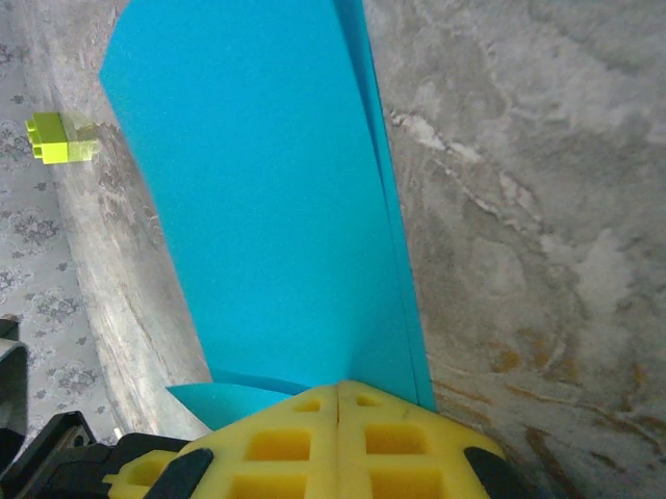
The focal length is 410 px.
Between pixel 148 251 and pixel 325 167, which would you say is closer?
pixel 325 167

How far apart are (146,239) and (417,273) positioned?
7.16 inches

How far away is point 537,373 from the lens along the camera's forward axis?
5.8 centimetres

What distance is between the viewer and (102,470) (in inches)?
5.46

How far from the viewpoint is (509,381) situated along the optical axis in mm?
61

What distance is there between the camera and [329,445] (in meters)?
0.07

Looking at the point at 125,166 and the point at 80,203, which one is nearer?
the point at 125,166

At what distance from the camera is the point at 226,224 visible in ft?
0.40

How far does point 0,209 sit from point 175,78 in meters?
0.57

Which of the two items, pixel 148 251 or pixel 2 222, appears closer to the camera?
pixel 148 251

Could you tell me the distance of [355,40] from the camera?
6.8 cm

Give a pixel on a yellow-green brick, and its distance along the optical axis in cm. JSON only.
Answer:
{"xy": [60, 137], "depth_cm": 34.7}

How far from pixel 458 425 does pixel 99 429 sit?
28.75 inches

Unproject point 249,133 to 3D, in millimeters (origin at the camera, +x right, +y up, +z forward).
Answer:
(-21, 28, 99)

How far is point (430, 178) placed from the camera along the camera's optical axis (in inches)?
2.53

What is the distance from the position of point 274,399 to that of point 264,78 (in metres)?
0.09

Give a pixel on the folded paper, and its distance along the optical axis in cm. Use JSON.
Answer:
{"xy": [271, 187], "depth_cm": 9.8}

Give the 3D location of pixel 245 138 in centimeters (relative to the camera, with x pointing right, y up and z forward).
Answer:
(-2.2, 2.8, 10.1)

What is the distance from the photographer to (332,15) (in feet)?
0.23
